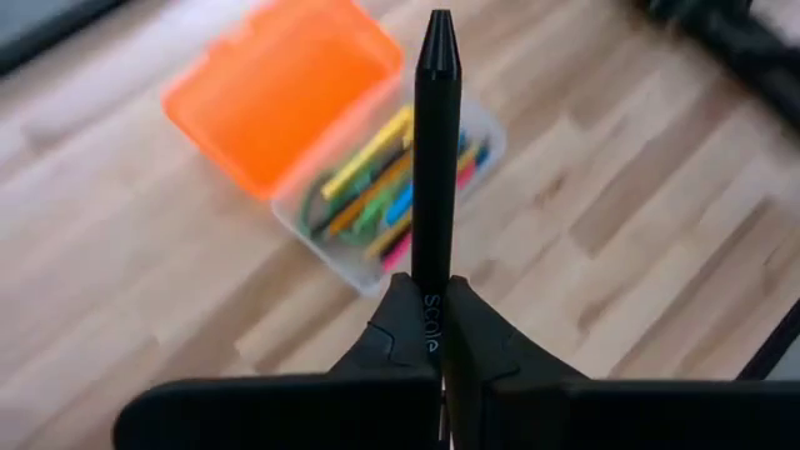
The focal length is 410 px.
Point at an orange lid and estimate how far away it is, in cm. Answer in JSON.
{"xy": [295, 73], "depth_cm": 42.4}
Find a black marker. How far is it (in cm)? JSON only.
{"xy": [438, 88], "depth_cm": 8.1}
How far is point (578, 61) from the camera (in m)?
0.478
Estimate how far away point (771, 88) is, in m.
0.476
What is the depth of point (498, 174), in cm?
43.6
